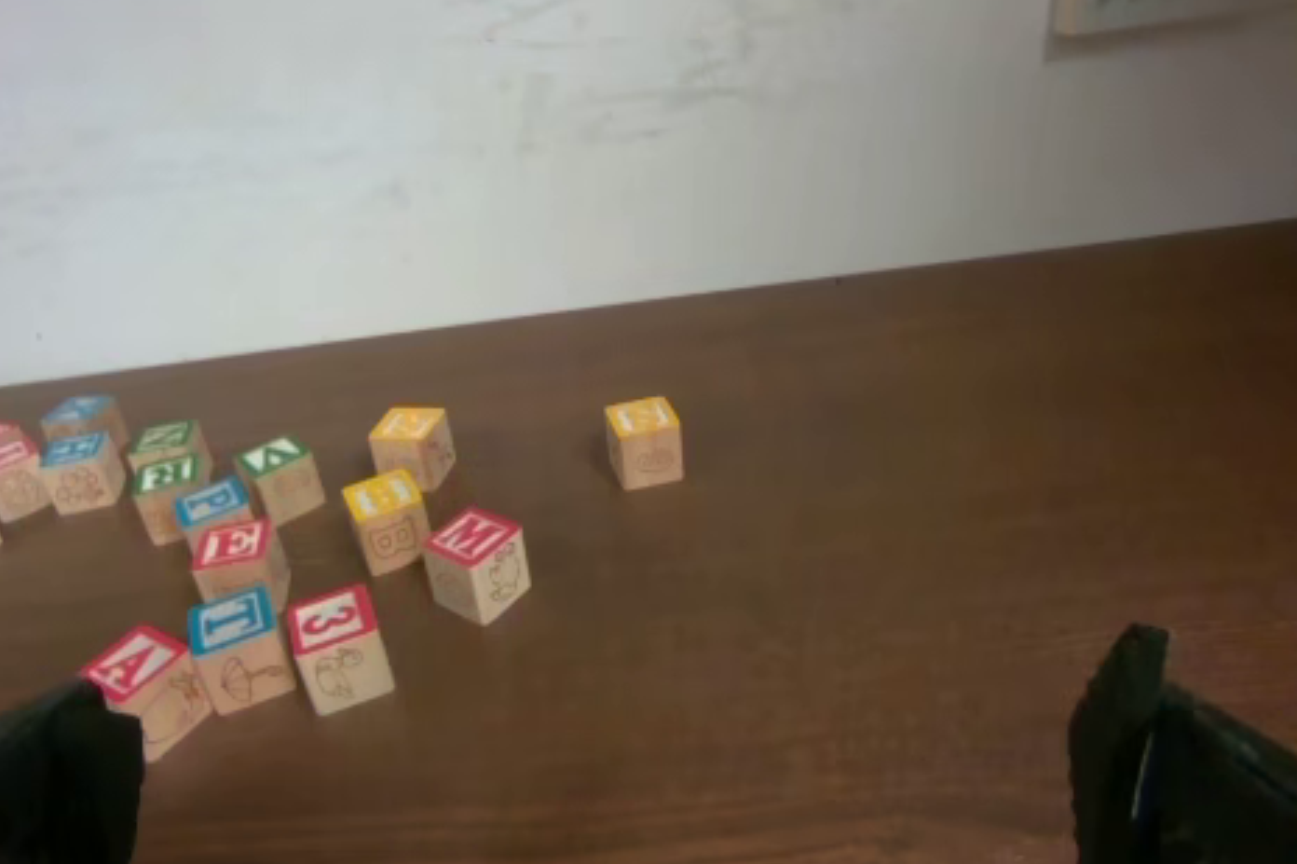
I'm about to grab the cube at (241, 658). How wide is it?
30 millimeters.

